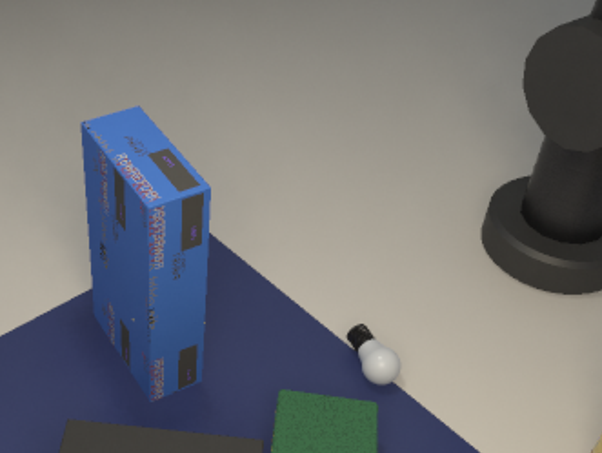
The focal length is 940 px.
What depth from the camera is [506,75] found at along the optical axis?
1.011 metres

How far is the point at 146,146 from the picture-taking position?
56.8cm

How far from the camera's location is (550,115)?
70.0 cm

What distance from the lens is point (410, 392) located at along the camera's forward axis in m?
0.675

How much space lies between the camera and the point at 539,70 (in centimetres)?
69.5

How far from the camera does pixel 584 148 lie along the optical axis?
68.5 centimetres

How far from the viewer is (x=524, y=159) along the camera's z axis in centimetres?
90.2
